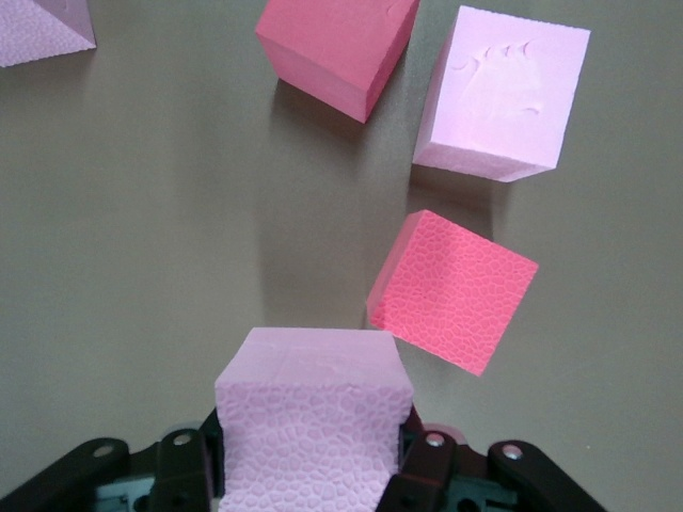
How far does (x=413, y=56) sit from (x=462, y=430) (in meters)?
0.233

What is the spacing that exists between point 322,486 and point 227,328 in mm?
149

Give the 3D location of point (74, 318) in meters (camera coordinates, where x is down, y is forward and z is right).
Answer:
(0.037, 0.262, -0.173)

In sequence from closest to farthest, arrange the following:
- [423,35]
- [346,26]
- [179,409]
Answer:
[346,26] < [423,35] < [179,409]

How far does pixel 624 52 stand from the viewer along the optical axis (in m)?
0.241

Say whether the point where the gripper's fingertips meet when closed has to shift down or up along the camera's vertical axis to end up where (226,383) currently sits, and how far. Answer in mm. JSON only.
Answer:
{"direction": "up", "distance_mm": 26}

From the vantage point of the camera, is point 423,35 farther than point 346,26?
Yes

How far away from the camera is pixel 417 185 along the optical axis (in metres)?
0.250

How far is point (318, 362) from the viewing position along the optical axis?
139mm

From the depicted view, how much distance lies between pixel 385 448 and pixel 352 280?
13.6cm

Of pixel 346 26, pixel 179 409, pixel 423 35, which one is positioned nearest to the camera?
pixel 346 26

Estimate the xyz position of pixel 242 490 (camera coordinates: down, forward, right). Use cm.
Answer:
(7.1, 12.8, -3.2)

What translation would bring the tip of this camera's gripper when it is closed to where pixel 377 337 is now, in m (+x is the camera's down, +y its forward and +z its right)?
(-0.032, 0.001, 0.023)

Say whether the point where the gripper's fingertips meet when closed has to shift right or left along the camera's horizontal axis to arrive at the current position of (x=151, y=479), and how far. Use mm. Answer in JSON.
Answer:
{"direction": "left", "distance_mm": 38}

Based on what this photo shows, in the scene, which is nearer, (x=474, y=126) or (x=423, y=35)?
(x=474, y=126)

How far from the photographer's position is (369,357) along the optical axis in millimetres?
145

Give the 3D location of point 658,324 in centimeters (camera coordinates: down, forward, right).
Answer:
(3.9, 25.2, 19.3)

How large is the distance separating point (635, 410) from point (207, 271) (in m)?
0.281

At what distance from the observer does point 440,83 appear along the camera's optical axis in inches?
7.68

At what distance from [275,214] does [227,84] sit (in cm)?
8.3

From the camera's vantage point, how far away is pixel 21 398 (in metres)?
0.267

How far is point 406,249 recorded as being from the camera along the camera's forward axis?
19.2 cm

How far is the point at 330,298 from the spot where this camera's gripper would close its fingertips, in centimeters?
10.0

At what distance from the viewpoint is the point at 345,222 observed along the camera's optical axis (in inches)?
9.95

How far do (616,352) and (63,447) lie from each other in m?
0.359

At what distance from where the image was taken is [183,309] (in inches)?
10.22
